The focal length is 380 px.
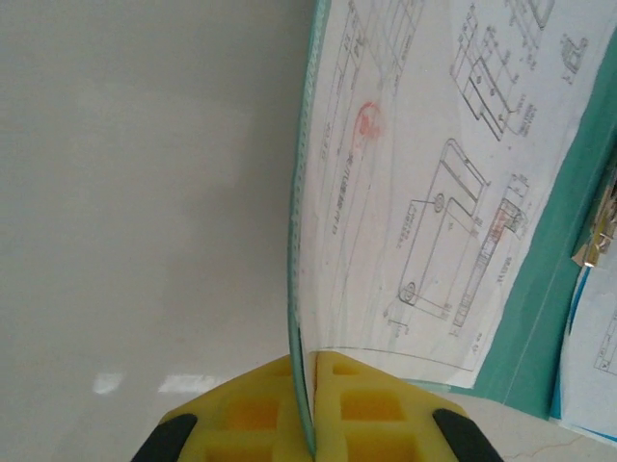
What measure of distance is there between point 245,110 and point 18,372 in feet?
0.553

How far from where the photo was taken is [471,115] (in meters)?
0.215

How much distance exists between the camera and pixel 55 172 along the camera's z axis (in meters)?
0.178

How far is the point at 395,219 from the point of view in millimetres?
199

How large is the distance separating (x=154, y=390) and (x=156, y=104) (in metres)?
0.145

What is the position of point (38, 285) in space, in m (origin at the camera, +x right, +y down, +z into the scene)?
(-0.129, 0.026, 0.179)

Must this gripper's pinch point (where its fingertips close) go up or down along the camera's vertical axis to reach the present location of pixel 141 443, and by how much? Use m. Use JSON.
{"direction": "down", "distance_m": 0.075}

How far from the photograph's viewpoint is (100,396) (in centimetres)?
18.7

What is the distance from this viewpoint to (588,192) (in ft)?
0.820

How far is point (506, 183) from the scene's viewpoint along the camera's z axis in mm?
228

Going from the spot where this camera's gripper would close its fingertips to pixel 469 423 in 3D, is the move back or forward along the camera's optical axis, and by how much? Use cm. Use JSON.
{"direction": "back", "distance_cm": 3.3}

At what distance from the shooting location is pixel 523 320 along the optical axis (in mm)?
242

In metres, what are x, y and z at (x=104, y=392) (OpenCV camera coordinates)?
(-0.102, 0.081, 0.188)

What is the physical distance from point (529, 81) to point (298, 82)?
0.465ft

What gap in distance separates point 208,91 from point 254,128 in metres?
0.029

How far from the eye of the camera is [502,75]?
0.220 metres

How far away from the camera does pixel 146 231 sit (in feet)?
0.619

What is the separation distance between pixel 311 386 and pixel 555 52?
25.9 cm

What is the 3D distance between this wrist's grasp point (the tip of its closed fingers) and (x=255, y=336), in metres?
0.117

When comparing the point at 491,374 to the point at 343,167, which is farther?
the point at 491,374

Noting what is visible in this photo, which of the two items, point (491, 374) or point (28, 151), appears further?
point (491, 374)

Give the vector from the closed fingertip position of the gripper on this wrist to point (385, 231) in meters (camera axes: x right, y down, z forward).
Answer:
(0.038, -0.034, 0.103)

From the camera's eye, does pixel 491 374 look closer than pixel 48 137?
No

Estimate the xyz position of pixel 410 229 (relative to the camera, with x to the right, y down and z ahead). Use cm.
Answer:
(5.4, 0.0, 20.4)
